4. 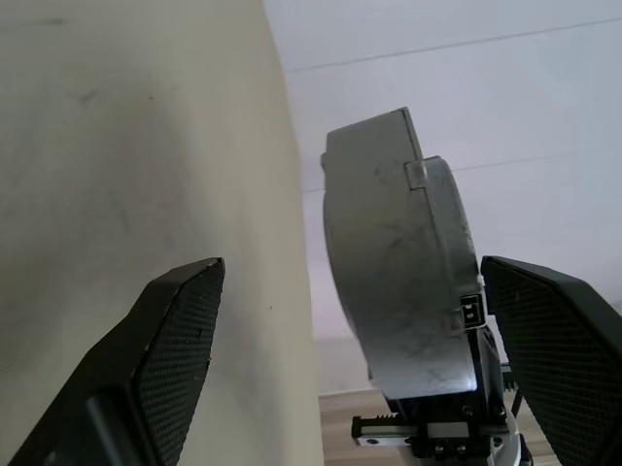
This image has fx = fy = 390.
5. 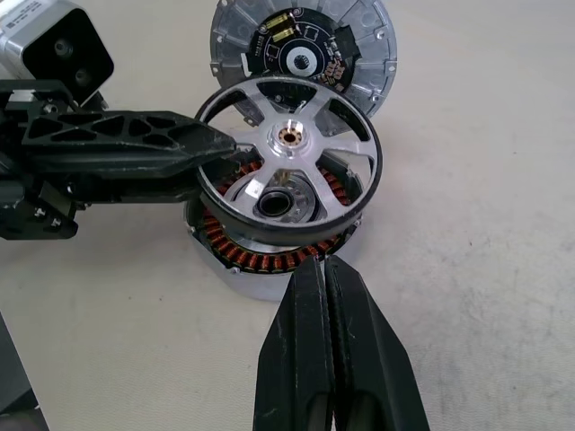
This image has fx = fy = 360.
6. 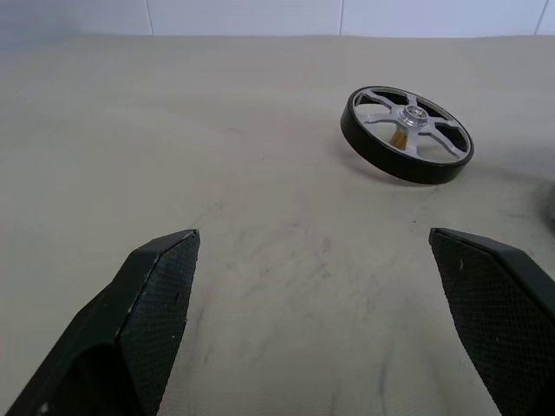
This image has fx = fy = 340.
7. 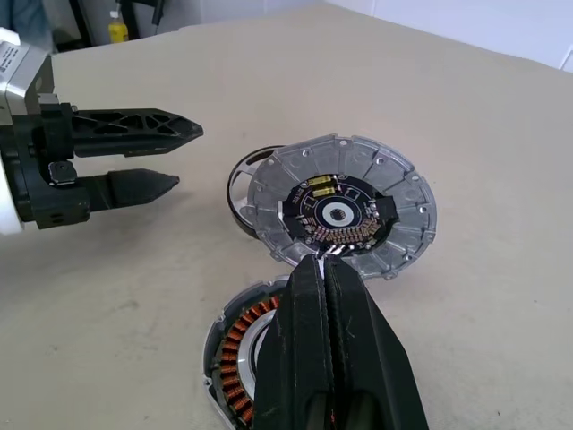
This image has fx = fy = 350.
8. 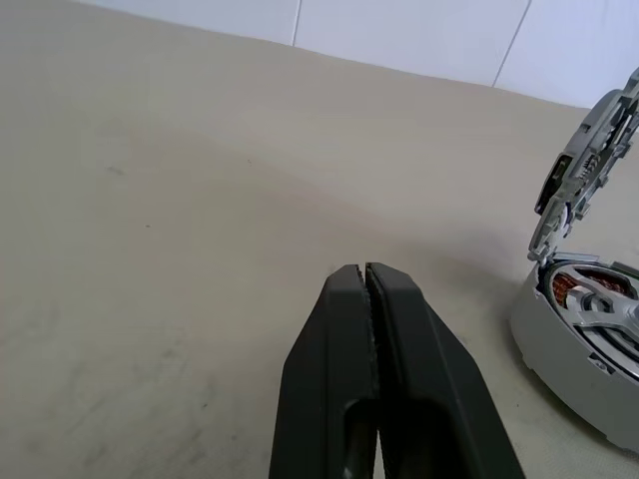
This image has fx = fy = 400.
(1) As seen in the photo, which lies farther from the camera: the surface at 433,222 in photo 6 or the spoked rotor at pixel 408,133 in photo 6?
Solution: the spoked rotor at pixel 408,133 in photo 6
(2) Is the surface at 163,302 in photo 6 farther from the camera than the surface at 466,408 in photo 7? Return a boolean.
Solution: false
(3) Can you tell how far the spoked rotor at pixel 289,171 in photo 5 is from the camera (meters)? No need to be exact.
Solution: 0.15 meters
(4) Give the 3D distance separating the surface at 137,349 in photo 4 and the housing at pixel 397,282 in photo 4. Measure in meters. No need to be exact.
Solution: 0.06 meters
